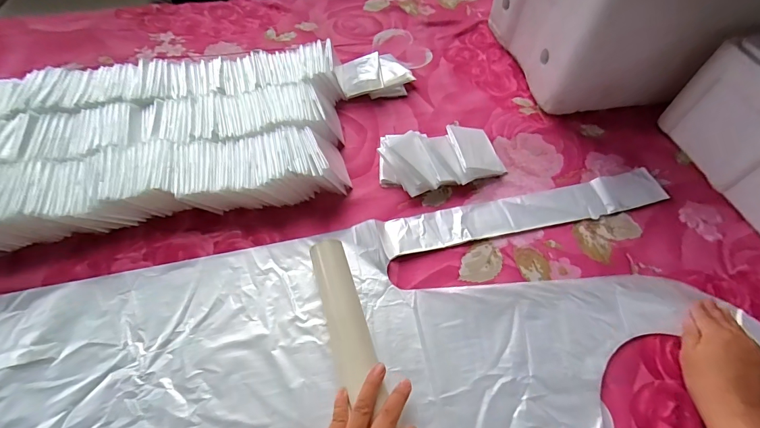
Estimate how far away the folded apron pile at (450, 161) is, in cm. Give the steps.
Edges: (380, 182), (500, 159)
Actual span ≈ 17.5 cm
Apparent span = √((500 - 380)² + (182 - 159)²) = 122 px
Focal length ≈ 380 px
Depth = focal length × actual span / apparent span = 380 × 17.5 / 122 = 54.5 cm
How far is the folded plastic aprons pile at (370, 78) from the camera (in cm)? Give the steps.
Edges: (337, 79), (411, 72)
Actual span ≈ 12.6 cm
Apparent span = √((411 - 337)² + (79 - 72)²) = 74 px
Depth = focal length × actual span / apparent span = 380 × 12.6 / 74 = 64.7 cm
